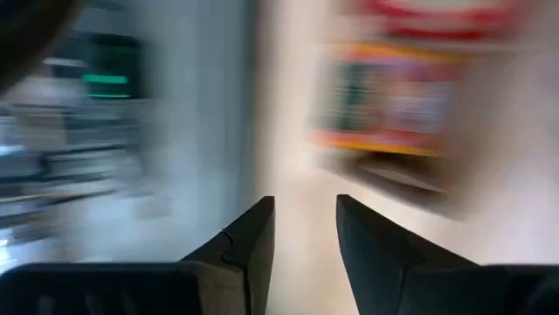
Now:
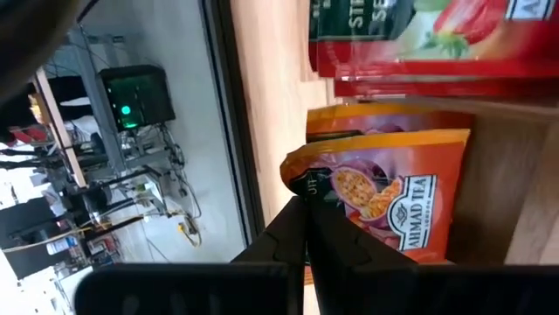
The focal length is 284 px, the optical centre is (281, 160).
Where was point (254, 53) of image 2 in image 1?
[285, 15]
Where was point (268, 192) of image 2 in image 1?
[274, 142]
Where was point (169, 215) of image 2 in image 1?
[138, 194]
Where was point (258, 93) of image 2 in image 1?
[282, 50]
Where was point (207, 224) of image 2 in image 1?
[177, 207]
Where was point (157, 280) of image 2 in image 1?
on the gripper
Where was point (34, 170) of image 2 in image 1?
out of view
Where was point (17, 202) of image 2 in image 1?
out of view
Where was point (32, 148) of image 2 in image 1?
out of view
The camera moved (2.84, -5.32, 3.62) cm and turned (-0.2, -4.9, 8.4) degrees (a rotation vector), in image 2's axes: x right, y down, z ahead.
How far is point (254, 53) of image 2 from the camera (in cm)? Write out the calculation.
Match in image 1: (285, 15)
Lens distortion: small
Without the rotation = (285, 15) rotated by (0.2, 4.9, -8.4) degrees = (288, 13)
Disparity in y = 13 − 53 = -40 px
Pixels from centre = 13 − 160 = -147 px
Depth = (focal length × move down − pixels from centre × move ahead) / disparity = (284 × (-5.32) − (-147) × 3.62) / (-40) = (-1510.88 − (-532.14)) / (-40) = -978.74 / (-40) = 24.5 cm
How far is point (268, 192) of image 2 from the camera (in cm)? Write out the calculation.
Match in image 1: (274, 142)
Lens distortion: small
Without the rotation = (274, 142) rotated by (0.2, 4.9, -8.4) degrees = (296, 140)
Disparity in y = 140 − 192 = -52 px
Pixels from centre = 140 − 160 = -20 px
Depth = (focal length × move down − pixels from centre × move ahead) / disparity = (284 × (-5.32) − (-20) × 3.62) / (-52) = (-1510.88 − (-72.4)) / (-52) = -1438.48 / (-52) = 27.7 cm
